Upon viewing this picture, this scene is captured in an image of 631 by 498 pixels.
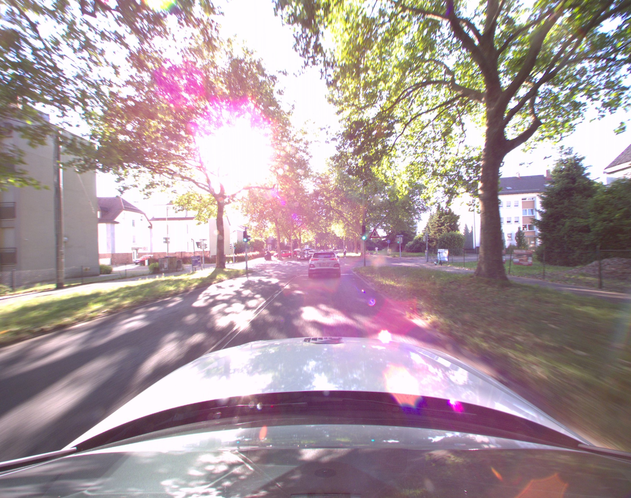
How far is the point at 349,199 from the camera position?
32638 mm

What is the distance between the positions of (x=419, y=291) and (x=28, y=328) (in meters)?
9.11

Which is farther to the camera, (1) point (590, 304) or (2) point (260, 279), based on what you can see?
(2) point (260, 279)

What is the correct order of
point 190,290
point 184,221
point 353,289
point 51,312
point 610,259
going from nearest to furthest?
point 51,312 → point 353,289 → point 190,290 → point 610,259 → point 184,221

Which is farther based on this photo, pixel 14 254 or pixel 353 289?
pixel 14 254

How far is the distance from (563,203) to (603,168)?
463 centimetres

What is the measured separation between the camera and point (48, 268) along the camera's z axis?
15525 millimetres

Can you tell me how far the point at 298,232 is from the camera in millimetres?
58442

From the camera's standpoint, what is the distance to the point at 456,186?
13706mm

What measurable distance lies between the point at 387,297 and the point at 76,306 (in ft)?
28.7

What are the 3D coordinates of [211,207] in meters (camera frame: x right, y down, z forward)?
(-11.23, -4.18, 24.57)

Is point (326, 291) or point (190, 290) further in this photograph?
point (190, 290)

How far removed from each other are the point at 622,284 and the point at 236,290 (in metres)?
15.8

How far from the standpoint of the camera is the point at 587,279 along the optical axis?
11.1 meters

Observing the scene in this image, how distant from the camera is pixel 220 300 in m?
7.42

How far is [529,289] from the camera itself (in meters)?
6.58

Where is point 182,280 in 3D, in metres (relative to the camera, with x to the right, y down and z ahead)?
(-6.89, 1.65, 11.85)

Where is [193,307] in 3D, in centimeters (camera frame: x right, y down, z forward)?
(-355, 166, 664)

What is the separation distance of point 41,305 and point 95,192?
16952 mm

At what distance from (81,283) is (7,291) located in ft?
10.7

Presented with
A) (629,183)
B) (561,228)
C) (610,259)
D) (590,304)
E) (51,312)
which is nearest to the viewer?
(590,304)

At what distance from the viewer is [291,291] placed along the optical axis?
890cm

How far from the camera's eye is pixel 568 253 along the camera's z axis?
57.0 feet
